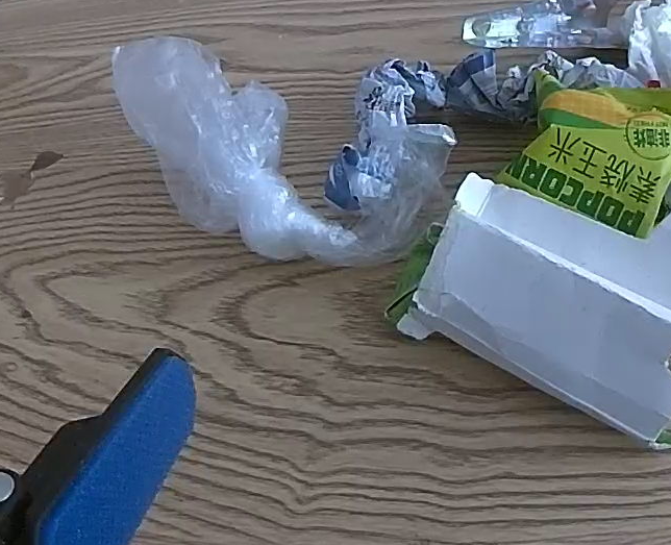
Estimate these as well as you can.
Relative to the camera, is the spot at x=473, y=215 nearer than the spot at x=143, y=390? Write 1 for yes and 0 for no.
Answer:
0
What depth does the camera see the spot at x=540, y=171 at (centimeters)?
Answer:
22.6 cm
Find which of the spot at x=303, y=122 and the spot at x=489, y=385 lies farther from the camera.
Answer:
The spot at x=303, y=122
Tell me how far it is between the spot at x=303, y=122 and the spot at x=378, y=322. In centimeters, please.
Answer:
11.8 cm
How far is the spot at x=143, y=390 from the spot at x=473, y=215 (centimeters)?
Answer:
13.5 cm
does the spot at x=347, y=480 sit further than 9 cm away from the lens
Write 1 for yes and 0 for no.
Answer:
1
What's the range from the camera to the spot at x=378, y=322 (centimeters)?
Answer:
24.2 cm
